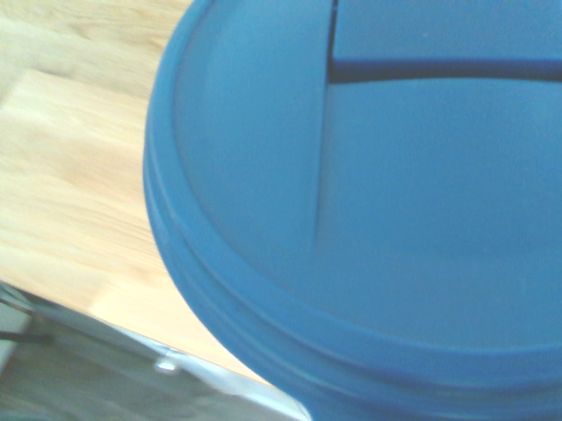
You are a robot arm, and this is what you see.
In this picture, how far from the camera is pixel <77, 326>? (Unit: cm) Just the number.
137.8
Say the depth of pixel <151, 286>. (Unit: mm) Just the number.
435
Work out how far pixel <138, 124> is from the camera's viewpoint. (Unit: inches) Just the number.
19.6
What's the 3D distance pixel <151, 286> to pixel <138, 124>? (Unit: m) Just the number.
0.157
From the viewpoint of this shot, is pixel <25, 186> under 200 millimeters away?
no
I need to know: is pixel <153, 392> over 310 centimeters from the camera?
no
